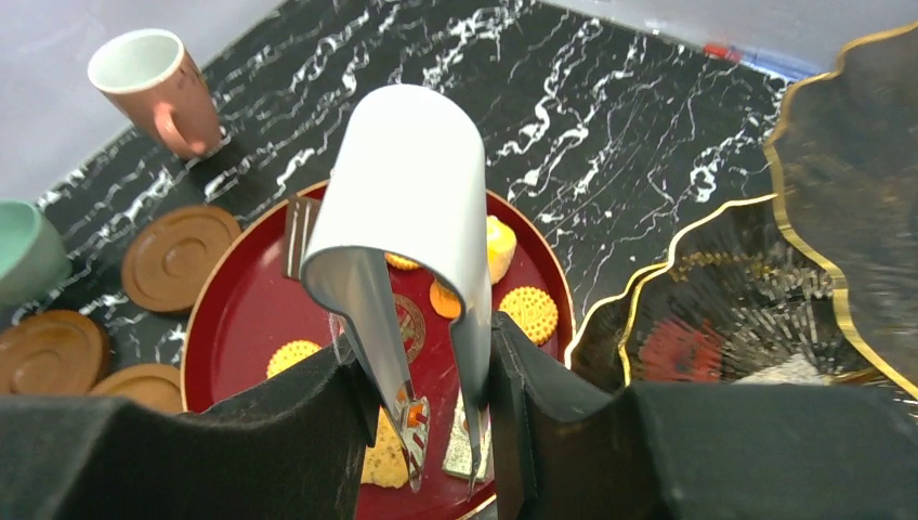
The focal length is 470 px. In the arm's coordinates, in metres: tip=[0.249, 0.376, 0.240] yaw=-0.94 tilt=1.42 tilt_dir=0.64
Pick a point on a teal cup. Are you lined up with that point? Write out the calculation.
Teal cup: pixel (33, 254)
Spot straight below the gripper: (435, 320)
Offset right in the image ≈ -0.353 m
Offset up in the image ≈ 0.146 m
Image right, in the arm's axes = (cos(yaw), sin(yaw)) = (cos(-0.94), sin(-0.94)) = (0.590, -0.808)
Image up, in the arm's axes = (-sin(yaw), cos(yaw)) = (0.808, 0.590)
Move = offset right * image right + offset up * image up = -0.353 * (0.590, -0.808) + 0.146 * (0.808, 0.590) = (-0.090, 0.371) m
Target = tip + move = (0.249, 0.376) + (-0.090, 0.371) = (0.159, 0.747) m
Length of the move = sqrt((-0.090)^2 + 0.371^2) = 0.382 m
Lined up (within 0.02 m)? 0.382 >= 0.02, so no
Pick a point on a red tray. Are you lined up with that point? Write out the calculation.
Red tray: pixel (257, 311)
Spot straight below the gripper: (435, 320)
Offset right in the image ≈ -0.181 m
Offset up in the image ≈ 0.111 m
Image right, in the arm's axes = (cos(yaw), sin(yaw)) = (cos(-0.94), sin(-0.94)) = (0.590, -0.808)
Image up, in the arm's axes = (-sin(yaw), cos(yaw)) = (0.808, 0.590)
Move = offset right * image right + offset up * image up = -0.181 * (0.590, -0.808) + 0.111 * (0.808, 0.590) = (-0.017, 0.212) m
Target = tip + move = (0.249, 0.376) + (-0.017, 0.212) = (0.232, 0.588) m
Length of the move = sqrt((-0.017)^2 + 0.212^2) = 0.213 m
Lined up (within 0.02 m)? 0.213 >= 0.02, so no
